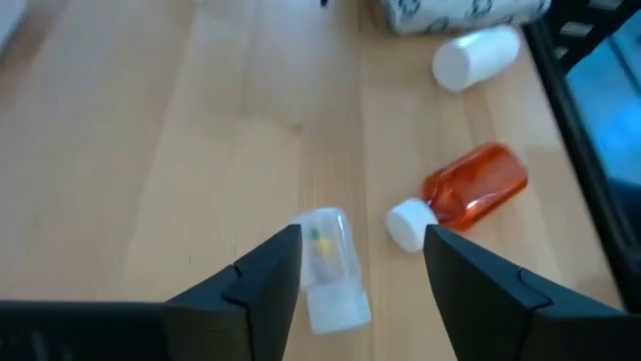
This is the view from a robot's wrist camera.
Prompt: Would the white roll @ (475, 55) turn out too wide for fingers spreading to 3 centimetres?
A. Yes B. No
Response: A. Yes

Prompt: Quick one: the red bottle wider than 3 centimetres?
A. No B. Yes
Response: B. Yes

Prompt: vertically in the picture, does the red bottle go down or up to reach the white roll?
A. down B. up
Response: B. up

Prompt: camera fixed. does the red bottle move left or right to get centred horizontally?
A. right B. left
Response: B. left

